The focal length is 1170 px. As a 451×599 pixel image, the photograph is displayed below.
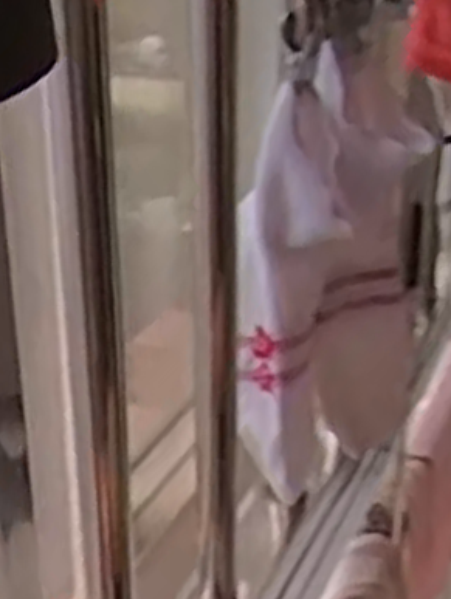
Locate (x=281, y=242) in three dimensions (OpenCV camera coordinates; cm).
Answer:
(2.9, -2.9, 60.8)

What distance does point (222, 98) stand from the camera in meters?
0.527

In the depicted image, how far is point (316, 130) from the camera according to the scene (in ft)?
1.957

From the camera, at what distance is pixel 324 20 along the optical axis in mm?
615

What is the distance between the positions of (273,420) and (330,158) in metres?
0.144

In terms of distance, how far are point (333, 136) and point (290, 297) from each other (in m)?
0.087

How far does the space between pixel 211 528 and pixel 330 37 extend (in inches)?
10.35

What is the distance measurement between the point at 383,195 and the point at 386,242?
3.4 centimetres

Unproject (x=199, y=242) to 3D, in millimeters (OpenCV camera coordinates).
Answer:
(-12, -27, 562)

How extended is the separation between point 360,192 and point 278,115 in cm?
6.9

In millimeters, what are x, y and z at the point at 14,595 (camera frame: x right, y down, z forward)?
(-66, 93, 364)

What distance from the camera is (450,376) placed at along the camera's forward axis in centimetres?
136.6

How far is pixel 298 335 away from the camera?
0.646 metres

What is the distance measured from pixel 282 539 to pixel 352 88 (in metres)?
0.292

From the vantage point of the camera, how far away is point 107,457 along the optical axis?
469 millimetres

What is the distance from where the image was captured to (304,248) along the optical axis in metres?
0.608

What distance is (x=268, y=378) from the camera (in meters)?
0.628

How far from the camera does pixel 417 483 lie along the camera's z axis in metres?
1.119
